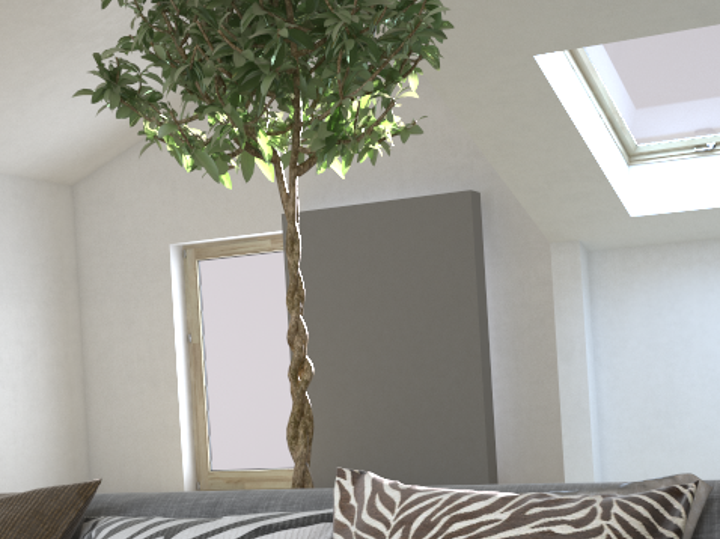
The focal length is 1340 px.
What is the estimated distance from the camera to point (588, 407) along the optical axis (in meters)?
8.68

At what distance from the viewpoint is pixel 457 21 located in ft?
22.0

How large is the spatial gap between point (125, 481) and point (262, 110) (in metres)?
9.24

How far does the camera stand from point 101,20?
9453 millimetres

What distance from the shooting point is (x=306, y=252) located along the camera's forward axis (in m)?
10.5

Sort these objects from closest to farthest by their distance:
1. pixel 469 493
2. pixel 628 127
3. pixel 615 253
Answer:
1. pixel 469 493
2. pixel 628 127
3. pixel 615 253

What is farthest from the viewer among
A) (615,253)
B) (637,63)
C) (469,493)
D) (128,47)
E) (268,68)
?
(615,253)

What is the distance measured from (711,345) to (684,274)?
1.61 ft

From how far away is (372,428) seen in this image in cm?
1014

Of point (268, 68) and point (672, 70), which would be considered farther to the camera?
point (672, 70)

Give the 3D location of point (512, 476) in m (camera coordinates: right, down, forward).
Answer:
(1.15, 1.56, 9.95)

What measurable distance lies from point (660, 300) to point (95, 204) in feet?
17.5

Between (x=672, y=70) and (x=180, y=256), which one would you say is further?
(x=180, y=256)

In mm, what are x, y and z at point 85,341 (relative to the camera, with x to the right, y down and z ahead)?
(-2420, 634, 11792)

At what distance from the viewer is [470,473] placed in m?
9.77

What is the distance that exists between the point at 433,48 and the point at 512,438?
7.26 meters

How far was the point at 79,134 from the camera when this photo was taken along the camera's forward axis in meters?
11.0

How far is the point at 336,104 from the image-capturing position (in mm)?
2699

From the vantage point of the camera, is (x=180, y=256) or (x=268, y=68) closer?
(x=268, y=68)

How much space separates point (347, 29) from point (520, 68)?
454 cm

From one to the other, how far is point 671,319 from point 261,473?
13.2ft

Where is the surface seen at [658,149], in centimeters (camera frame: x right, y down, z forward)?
(185, -73, 831)

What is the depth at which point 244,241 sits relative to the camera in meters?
11.3
